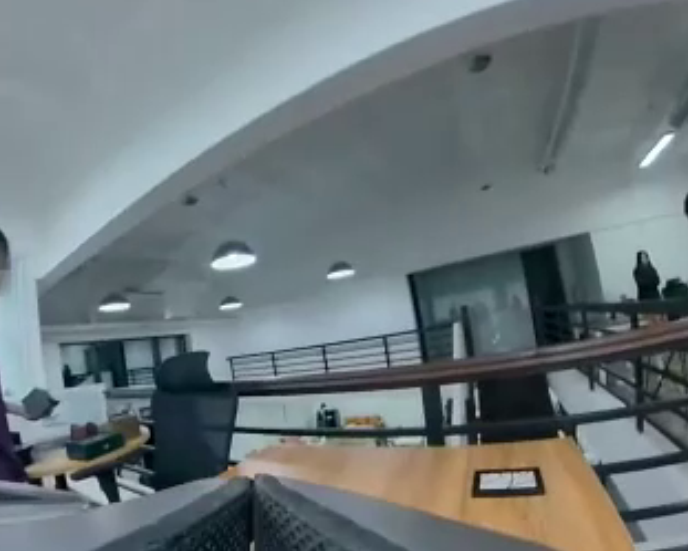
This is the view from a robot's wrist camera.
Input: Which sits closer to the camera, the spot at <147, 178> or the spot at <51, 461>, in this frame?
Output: the spot at <51, 461>
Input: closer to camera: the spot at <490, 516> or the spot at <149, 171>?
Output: the spot at <490, 516>
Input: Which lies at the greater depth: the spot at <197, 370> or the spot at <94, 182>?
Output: the spot at <94, 182>
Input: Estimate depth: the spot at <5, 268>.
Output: about 0.85 m
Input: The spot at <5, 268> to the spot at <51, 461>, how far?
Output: about 0.89 m
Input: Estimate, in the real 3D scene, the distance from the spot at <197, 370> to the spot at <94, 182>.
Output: about 1.99 m
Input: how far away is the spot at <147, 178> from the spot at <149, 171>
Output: about 0.05 m
